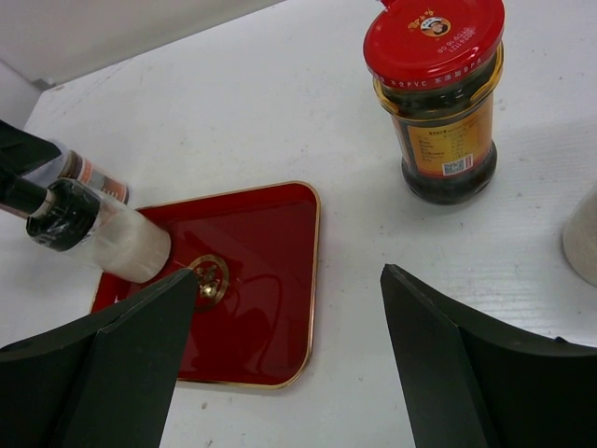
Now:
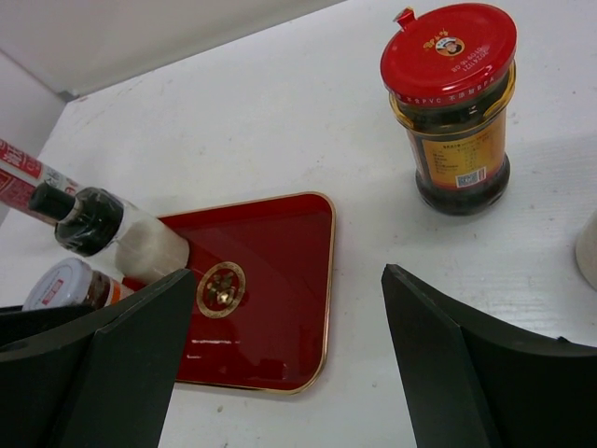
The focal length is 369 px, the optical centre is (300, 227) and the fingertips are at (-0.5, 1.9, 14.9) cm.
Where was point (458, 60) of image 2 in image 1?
[444, 40]
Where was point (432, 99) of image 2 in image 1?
[417, 82]
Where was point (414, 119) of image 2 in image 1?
[399, 104]
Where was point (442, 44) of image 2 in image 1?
[427, 24]
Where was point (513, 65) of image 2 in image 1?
[501, 47]
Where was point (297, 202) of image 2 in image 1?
[281, 191]
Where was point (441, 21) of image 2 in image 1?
[427, 1]
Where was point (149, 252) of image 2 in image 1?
[129, 245]
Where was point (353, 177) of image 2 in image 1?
[338, 166]
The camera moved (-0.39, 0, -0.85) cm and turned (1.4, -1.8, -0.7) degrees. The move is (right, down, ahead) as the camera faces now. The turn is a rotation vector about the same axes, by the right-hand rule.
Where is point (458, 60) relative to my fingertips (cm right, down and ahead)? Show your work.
Match in image 1: (444, 40)
Lens distortion: small
Corrected for the turn = (444, 40) rotated by (-1.4, 1.8, 0.7) degrees = (458, 51)
Shift in y = 51 - 60 = -9 px, too small to triangulate
Depth ≈ 17.7 cm
Right of the camera ≈ 7.7 cm
Down from the camera ≈ -8.1 cm
Offset = (right, down, depth) - fingertips = (7.7, -8.1, 17.7) - (-0.5, 1.9, 14.9) = (8.2, -10.0, 2.8) cm
Would closing now pinch that exact spot? no
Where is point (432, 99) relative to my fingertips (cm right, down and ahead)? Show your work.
Match in image 1: (417, 82)
Lens distortion: small
Corrected for the turn = (417, 82) rotated by (-1.4, 1.8, 0.7) degrees = (430, 92)
Shift in y = 92 - 99 = -7 px, too small to triangulate
Depth ≈ 17.9 cm
Right of the camera = (x - centre x) × depth / focal length = (432 - 300) × 17.9 / 369 = 6.4 cm
Down from the camera = (y - centre y) × depth / focal length = (99 - 227) × 17.9 / 369 = -6.2 cm
Offset = (right, down, depth) - fingertips = (6.4, -6.2, 17.9) - (-0.5, 1.9, 14.9) = (6.9, -8.1, 3.0) cm
Would closing now pinch that exact spot? no
